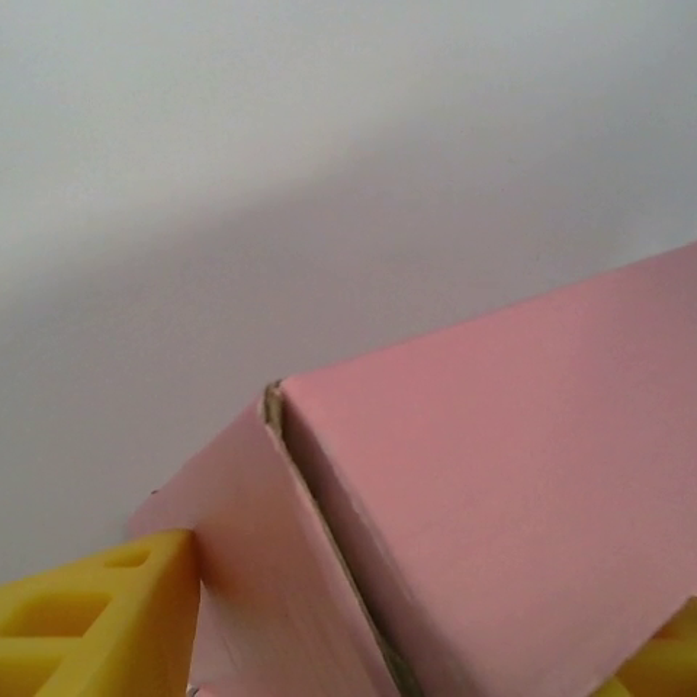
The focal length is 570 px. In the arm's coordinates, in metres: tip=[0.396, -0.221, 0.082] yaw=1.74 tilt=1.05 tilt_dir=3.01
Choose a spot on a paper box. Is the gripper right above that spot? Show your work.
Paper box: at (539, 465)
Spot straight below the gripper: (343, 559)
Offset right in the picture ≈ 0.008 m
Offset up in the picture ≈ 0.006 m
Picture right, in the arm's axes = (cos(yaw), sin(yaw)) = (cos(1.74), sin(1.74)) = (-0.168, 0.986)
Picture up, in the arm's axes = (-sin(yaw), cos(yaw)) = (-0.986, -0.168)
Move = offset right * picture right + offset up * picture up = 0.008 * (-0.168, 0.986) + 0.006 * (-0.986, -0.168) = (-0.007, 0.007) m
New position = tip + move = (0.396, -0.221) + (-0.007, 0.007) = (0.389, -0.214) m
Length of the move = sqrt((-0.007)^2 + 0.007^2) = 0.010 m
Lined up (within 0.02 m)? 0.010 < 0.02, so yes
